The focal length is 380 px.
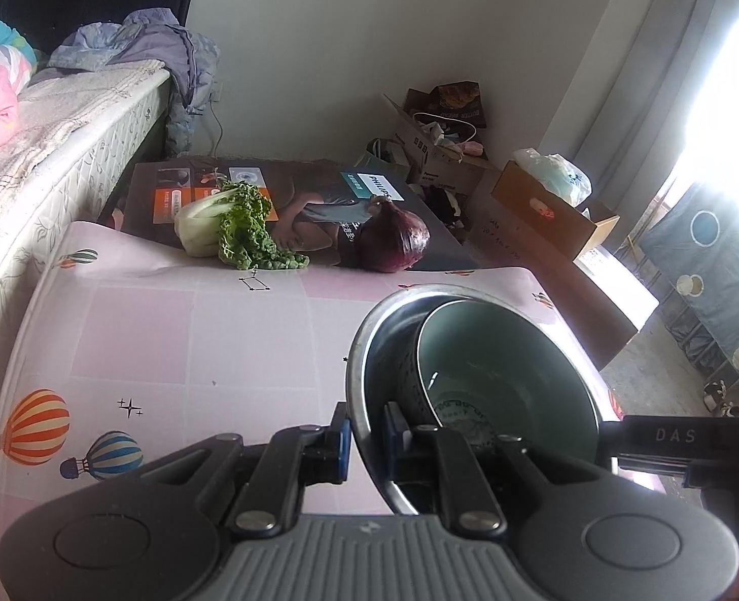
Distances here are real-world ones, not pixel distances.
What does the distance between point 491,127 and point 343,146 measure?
684 mm

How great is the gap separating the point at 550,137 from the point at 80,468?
1.567m

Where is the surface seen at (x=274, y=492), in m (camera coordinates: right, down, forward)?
(-0.019, 0.037, 0.065)

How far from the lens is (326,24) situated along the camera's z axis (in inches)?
49.48

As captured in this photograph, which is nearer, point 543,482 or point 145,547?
point 145,547

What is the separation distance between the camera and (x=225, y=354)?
0.287 metres

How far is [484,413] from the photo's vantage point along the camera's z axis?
20.1cm

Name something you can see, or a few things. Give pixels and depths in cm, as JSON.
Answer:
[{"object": "steel bowl", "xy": [365, 341], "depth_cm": 15.6}, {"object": "green bowl", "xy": [507, 362], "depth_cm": 20.9}, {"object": "pink tablecloth", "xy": [162, 341], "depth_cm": 27.4}]

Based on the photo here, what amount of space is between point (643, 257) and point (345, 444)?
2.694 meters

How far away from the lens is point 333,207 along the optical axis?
0.616m

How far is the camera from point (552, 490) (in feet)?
0.206

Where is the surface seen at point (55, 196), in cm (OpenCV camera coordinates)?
(-47.5, -16.8, 41.2)

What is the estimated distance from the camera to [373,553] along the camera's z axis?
50 millimetres

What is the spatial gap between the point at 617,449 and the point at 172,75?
1.319 meters

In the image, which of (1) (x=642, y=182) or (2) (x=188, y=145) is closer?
(1) (x=642, y=182)

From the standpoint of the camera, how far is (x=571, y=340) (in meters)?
0.466

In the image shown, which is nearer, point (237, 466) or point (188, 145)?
point (237, 466)

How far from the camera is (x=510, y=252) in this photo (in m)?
1.007
